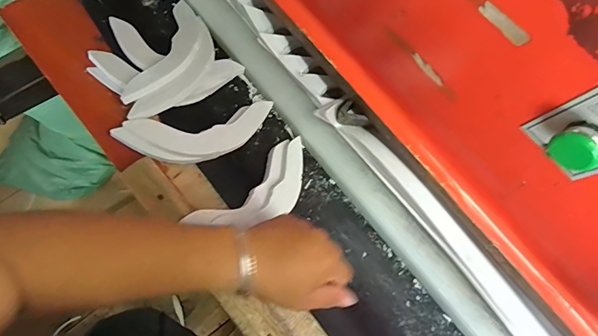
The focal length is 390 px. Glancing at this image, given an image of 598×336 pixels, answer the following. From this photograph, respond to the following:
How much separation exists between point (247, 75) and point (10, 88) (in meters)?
0.32

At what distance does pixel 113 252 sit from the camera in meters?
0.31

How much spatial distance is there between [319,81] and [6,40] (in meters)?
0.54

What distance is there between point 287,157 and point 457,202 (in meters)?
0.21

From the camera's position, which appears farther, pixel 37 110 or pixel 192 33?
pixel 37 110

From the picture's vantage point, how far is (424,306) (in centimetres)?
52.2

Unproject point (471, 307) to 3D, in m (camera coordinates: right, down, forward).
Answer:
(0.209, 0.169, 0.498)

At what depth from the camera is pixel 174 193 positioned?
45.3 cm

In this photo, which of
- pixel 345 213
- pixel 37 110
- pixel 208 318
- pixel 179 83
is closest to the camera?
pixel 179 83

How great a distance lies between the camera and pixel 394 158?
1.718 ft

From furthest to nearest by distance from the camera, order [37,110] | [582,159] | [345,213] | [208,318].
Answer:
[208,318]
[37,110]
[345,213]
[582,159]

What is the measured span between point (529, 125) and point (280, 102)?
0.30 meters

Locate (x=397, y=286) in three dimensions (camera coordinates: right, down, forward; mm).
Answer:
(127, 152, 522)

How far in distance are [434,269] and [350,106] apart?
0.23 meters

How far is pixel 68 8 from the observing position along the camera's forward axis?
513 mm

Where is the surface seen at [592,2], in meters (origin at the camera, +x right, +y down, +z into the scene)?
(0.182, -0.104, 0.247)

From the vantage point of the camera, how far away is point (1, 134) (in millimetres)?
1392

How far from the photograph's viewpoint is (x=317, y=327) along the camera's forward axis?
47.6 centimetres

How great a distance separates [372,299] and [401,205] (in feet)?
0.41

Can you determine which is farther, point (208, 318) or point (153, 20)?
point (208, 318)

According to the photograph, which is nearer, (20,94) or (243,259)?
(243,259)

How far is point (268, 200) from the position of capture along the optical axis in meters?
0.48

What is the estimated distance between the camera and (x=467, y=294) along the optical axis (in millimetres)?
497
